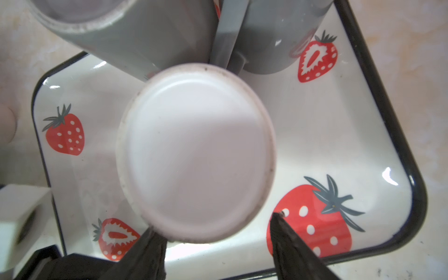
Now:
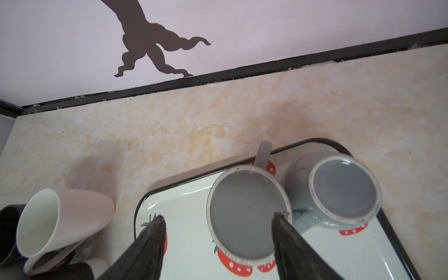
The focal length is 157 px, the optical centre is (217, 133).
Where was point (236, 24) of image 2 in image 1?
out of view
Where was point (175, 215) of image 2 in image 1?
[89, 101]
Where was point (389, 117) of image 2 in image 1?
out of view
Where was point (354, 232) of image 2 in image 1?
[318, 76]
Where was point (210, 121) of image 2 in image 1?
out of view
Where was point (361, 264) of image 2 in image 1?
[320, 112]
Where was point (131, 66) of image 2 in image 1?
out of view
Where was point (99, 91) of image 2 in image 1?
out of view
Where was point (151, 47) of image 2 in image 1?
out of view
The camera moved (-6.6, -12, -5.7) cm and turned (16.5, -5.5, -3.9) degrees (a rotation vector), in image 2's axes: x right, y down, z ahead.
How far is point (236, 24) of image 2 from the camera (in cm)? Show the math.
Same point in image 1: out of view, so can't triangulate
Estimated depth ~ 27.4 cm
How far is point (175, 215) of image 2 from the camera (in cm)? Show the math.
Same point in image 1: (89, 101)
Lens distortion: small, but non-square pixels can throw off triangulation
Estimated depth ~ 27.0 cm
